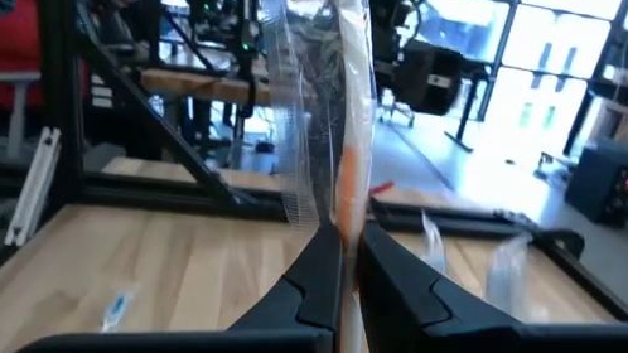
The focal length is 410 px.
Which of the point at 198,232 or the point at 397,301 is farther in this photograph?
the point at 198,232

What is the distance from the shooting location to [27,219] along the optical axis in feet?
1.585

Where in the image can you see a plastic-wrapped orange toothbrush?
[338, 143]

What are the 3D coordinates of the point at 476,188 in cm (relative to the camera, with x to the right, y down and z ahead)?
(123.1, 9.0, 310.5)

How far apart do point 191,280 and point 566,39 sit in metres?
5.143

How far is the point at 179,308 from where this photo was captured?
0.416 metres

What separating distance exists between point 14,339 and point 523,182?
143.85 inches

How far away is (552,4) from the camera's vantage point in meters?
4.319

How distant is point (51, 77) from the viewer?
50.4 cm

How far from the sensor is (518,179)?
11.299 ft

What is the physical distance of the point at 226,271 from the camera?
484 millimetres

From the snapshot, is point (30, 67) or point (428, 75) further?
point (30, 67)

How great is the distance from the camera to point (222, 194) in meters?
0.595

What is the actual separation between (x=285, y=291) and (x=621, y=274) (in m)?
2.808

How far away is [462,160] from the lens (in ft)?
12.032

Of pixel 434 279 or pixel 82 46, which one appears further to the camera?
pixel 82 46

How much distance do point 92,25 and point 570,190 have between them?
3.516 metres

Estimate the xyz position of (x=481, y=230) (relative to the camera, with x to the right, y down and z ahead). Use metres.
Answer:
(0.268, 0.086, 0.654)
